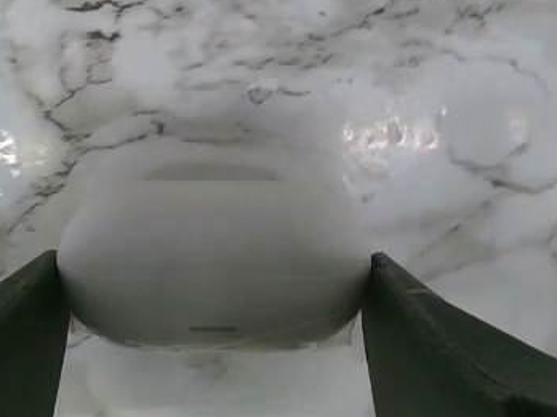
- Tell me the distance between the camera and the spot at pixel (372,409).
- 186 millimeters
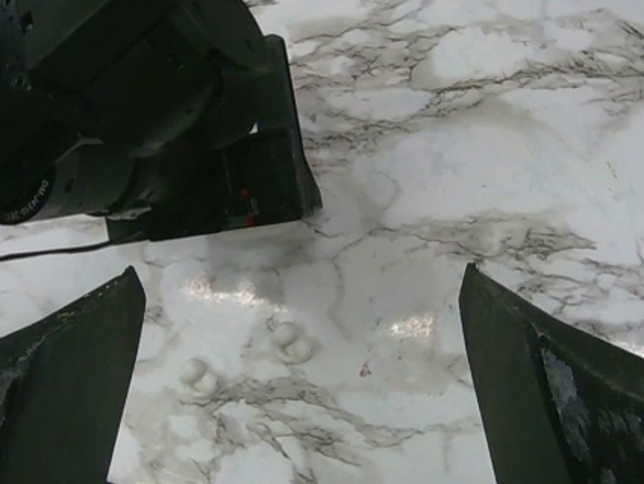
- Tell me the distance between the camera and the spot at pixel (256,460).
- 372 millimeters
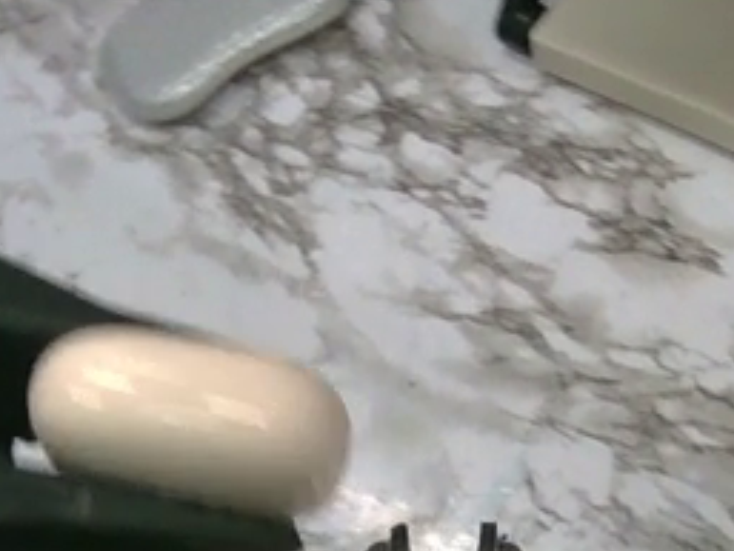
- Tell me the distance between the camera and the spot at pixel (152,312).
- 600 millimeters
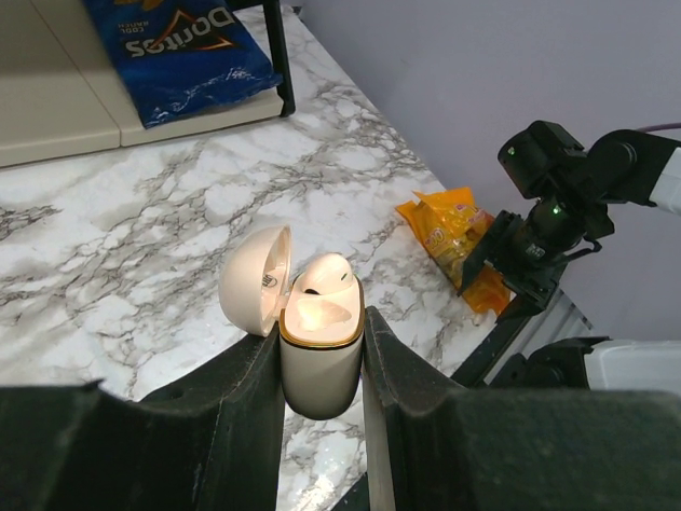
- Tell me the distance between the camera and the spot at pixel (245,101).
- 568 millimeters
